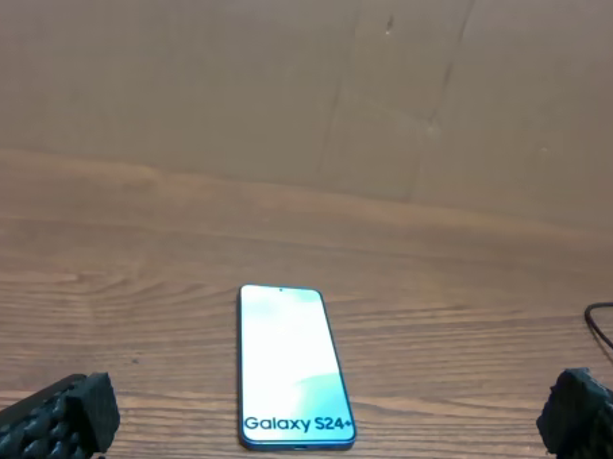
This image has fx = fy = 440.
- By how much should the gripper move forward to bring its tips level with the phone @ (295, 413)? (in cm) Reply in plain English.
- In the pointing direction, the distance still to close between the jaws and the phone @ (295, 413) is 13.6 centimetres.
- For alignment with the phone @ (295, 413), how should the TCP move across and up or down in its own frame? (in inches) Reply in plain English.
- To center the phone @ (295, 413) on the tool axis, the gripper moves 0.4 inches to the left and 5.9 inches down.
